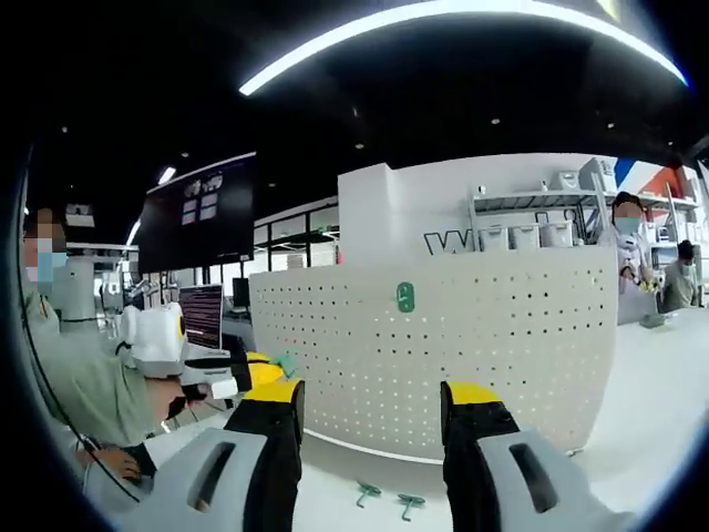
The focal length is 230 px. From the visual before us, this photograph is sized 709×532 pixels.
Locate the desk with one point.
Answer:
[655, 443]

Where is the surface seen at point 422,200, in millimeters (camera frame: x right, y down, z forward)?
(699, -918, 2801)

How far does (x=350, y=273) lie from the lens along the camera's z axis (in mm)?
379

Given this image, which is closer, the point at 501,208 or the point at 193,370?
the point at 193,370

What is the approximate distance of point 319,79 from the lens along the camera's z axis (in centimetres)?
158.7

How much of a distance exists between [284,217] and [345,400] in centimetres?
455.9

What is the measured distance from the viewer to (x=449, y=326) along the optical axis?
31.3 cm

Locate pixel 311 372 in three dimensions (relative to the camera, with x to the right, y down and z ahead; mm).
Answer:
(-107, 195, 420)

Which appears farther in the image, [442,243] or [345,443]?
[442,243]

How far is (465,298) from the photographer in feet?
0.995

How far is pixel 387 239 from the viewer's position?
9.018 feet

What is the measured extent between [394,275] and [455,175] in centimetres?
277.0

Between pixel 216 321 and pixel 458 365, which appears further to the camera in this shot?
pixel 216 321

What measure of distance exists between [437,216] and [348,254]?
47.45 inches

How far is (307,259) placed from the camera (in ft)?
13.689

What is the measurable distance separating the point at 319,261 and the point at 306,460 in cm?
384.4

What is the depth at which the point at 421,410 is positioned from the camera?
0.328m

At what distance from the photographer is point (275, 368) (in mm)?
243
